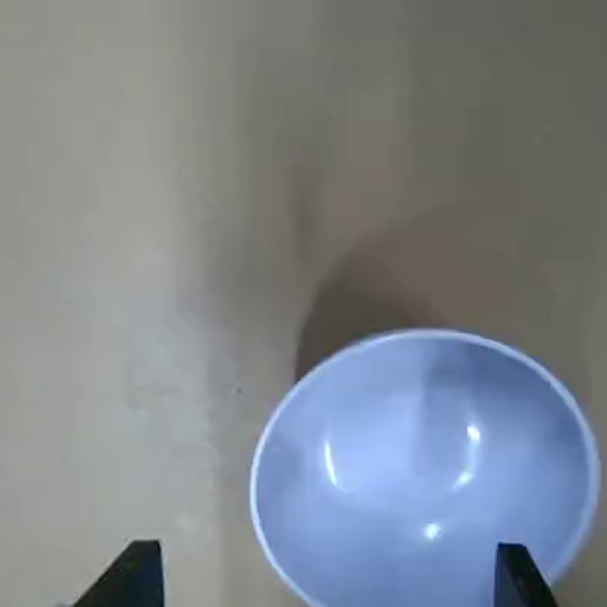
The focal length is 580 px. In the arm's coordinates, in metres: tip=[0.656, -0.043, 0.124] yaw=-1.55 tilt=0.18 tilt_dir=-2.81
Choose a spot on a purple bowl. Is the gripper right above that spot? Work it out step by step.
Purple bowl: at (423, 479)
Going straight down, the gripper lands at: (334, 406)
Error right in the image ≈ 0.042 m
Error up in the image ≈ -0.041 m
Image right, in the arm's axes = (cos(yaw), sin(yaw)) = (cos(-1.55), sin(-1.55)) = (0.021, -1.000)
Image up, in the arm's axes = (-sin(yaw), cos(yaw)) = (1.000, 0.021)
Move = error right * image right + error up * image up = 0.042 * (0.021, -1.000) + (-0.041) * (1.000, 0.021) = (-0.040, -0.043) m
Goal = tip + move = (0.656, -0.043) + (-0.040, -0.043) = (0.616, -0.086) m
Length of the move = sqrt((-0.040)^2 + (-0.043)^2) = 0.059 m
Lined up (within 0.02 m)? 0.059 >= 0.02, so no
